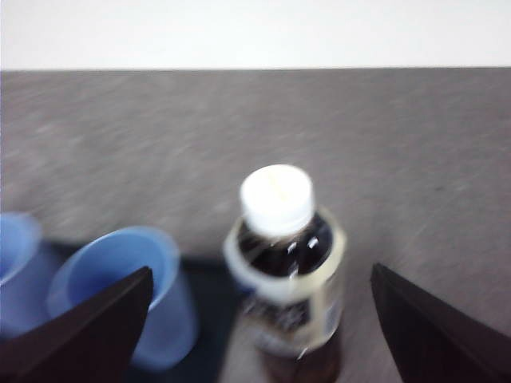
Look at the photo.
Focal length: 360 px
The true width of the white cap is 31 mm.
Depth-wise, of the white cap and the blue cup at [120, 253], the nearer is the white cap.
The vector from the bottle at [284, 247] to the white cap at [275, 193] has a length of 25 mm.
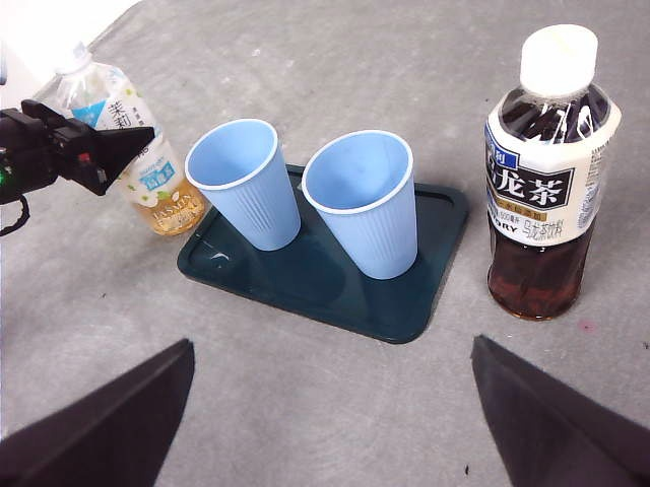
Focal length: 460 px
The true width of the blue cup at [236, 166] is 71 mm.
Depth-wise, of the white cap at [559, 55] and the blue cup at [236, 166], the nearer is the white cap.
The vector from the bottle at [549, 131] to the white cap at [559, 55] has a length of 33 mm.
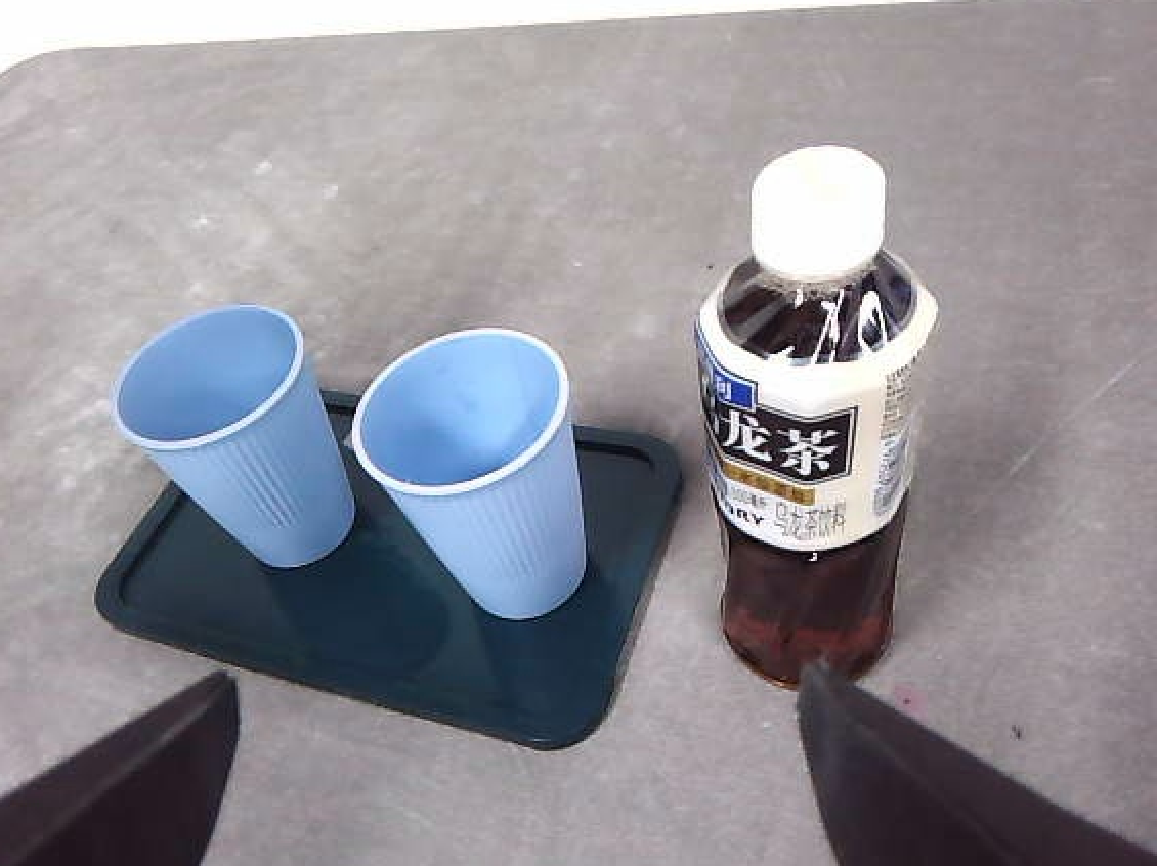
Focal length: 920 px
The true width of the bottle at [813, 334] is 57 mm.
Depth-wise, of the bottle at [813, 334] and the blue cup at [218, 398], the nearer is the bottle.
The vector from the bottle at [813, 334] to the white cap at [818, 197] has a length of 33 mm.
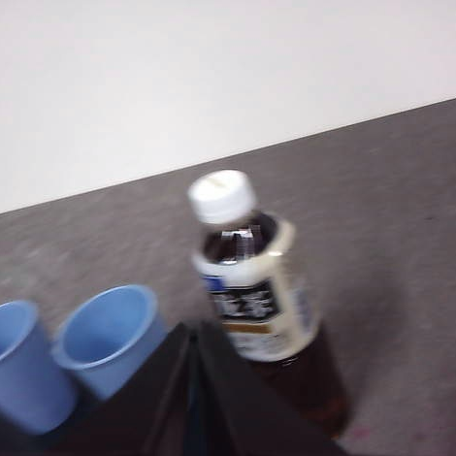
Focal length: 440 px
Depth-wise, of the blue cup at [24, 380] and the bottle at [246, 261], the nearer is the bottle.
The vector from the white cap at [220, 196] to the bottle at [246, 261] has a length of 38 mm.
